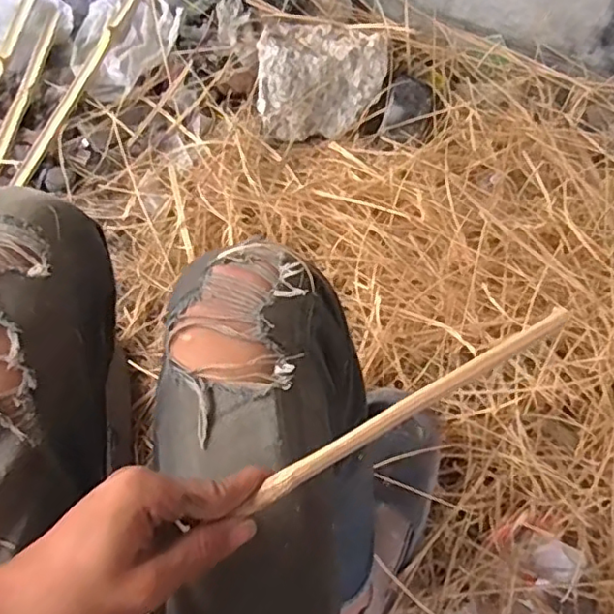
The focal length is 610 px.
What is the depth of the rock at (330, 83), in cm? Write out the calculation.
Endpoints: (257, 73), (387, 73)
Real span ≈ 22.1 cm
Apparent span = 387 − 257 = 130 px
Depth = focal length × real span ÷ apparent span = 610 × 22.1 ÷ 130 = 103.7 cm
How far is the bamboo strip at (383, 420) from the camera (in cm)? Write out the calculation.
Endpoints: (236, 512), (565, 310)
Real span ≈ 22.4 cm
Apparent span = √((565 − 236)² + (512 − 310)²) = 386 px
Depth = focal length × real span ÷ apparent span = 610 × 22.4 ÷ 386 = 35.4 cm
